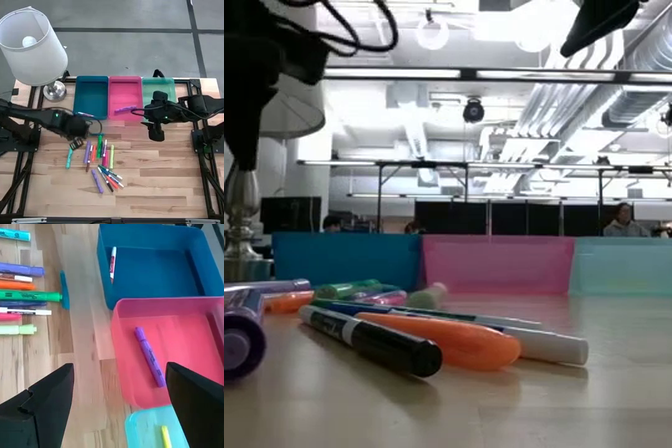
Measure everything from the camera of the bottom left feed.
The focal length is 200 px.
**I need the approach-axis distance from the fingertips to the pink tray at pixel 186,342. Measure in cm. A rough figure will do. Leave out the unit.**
30

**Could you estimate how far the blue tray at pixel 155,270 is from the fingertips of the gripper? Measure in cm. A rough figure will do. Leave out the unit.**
43

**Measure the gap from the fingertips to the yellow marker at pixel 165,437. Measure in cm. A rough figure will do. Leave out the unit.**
30

